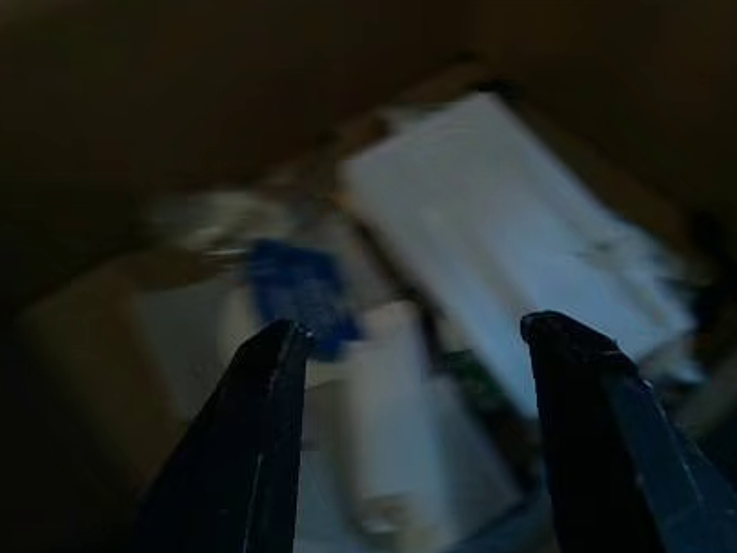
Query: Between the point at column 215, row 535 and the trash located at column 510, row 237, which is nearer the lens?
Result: point at column 215, row 535
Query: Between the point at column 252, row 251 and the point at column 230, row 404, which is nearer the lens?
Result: point at column 230, row 404
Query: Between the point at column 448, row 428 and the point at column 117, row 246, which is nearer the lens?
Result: point at column 448, row 428
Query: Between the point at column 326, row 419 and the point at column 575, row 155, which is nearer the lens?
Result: point at column 326, row 419
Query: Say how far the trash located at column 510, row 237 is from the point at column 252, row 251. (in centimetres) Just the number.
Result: 13.4
